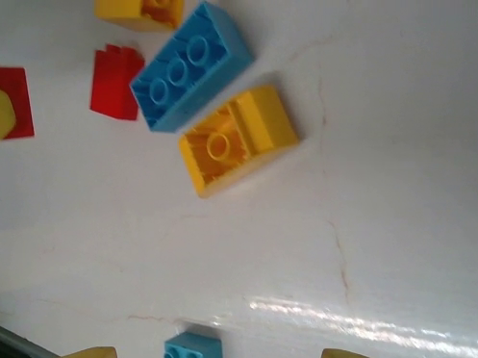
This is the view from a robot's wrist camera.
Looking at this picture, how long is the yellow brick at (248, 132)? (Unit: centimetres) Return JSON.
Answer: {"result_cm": 5.6}
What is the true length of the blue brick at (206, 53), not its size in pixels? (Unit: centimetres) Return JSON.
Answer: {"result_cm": 6.6}
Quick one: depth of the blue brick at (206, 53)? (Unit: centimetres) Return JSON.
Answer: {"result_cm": 18.0}
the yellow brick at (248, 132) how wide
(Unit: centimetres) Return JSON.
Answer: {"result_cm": 3.4}
